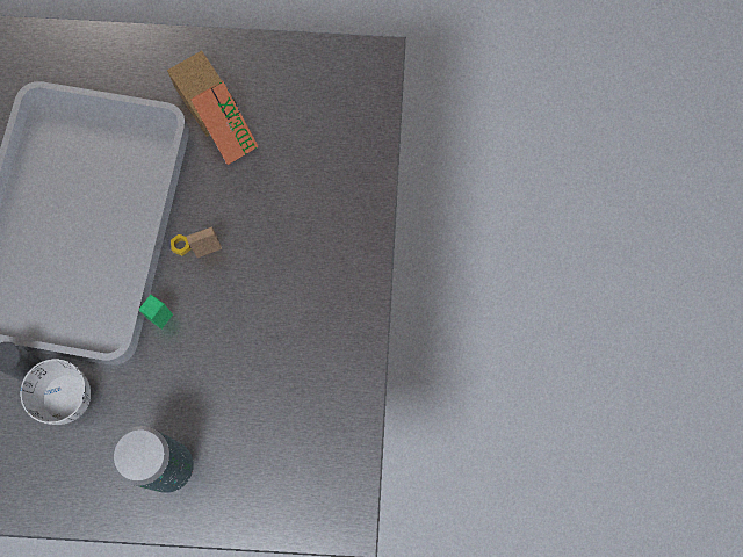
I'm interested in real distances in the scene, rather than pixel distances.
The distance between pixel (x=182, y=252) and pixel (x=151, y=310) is 0.09 m.
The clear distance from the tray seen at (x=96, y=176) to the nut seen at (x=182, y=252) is 0.01 m.
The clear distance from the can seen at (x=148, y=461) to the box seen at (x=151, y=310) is 0.12 m.
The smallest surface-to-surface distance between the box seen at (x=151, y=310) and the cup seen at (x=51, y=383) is 0.08 m.
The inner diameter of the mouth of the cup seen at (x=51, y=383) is 0.06 m.
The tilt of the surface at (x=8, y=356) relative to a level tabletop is 0 deg.
